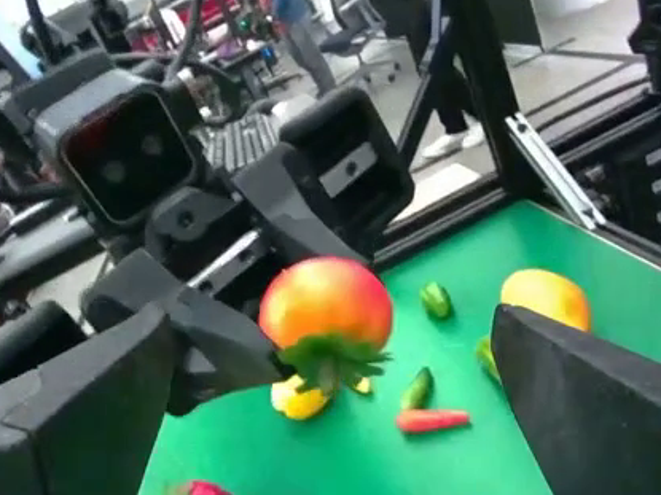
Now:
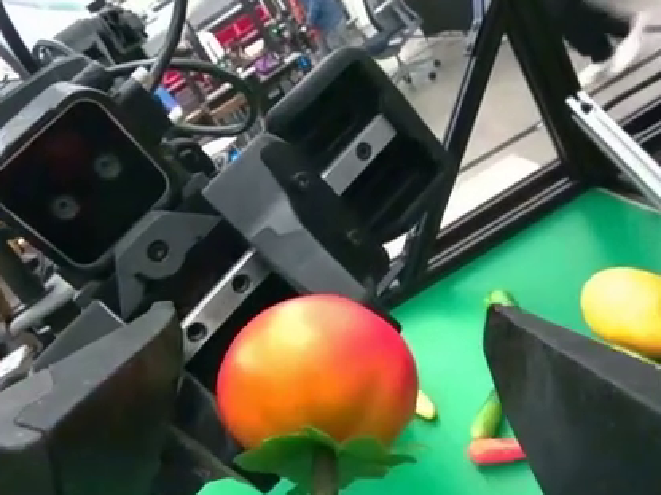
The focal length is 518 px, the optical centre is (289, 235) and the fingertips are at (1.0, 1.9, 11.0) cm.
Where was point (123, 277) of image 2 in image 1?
[151, 236]
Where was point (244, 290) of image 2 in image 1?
[247, 261]
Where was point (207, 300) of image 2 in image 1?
[216, 265]
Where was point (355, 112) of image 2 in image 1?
[348, 136]
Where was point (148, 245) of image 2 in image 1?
[180, 213]
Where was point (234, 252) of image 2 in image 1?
[239, 230]
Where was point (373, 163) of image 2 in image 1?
[357, 178]
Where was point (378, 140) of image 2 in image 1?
[363, 162]
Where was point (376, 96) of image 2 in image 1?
[368, 129]
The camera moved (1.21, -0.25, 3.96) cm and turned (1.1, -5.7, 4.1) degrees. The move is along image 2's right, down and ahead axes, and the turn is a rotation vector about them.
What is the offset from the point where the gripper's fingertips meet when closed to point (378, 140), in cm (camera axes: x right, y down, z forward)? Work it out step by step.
Match in image 1: (363, 162)
Lens distortion: too large to triangulate
Depth ~ 17.3 cm
Right of the camera = (x - centre x) * depth / focal length = (378 - 289) * 17.3 / 518 = 3.0 cm
Down from the camera = (y - centre y) * depth / focal length = (140 - 235) * 17.3 / 518 = -3.2 cm
Offset = (right, down, depth) - fingertips = (3.0, -3.2, 17.3) - (1.0, 1.9, 11.0) = (2.0, -5.1, 6.3) cm
Is that point where the fingertips would close? no
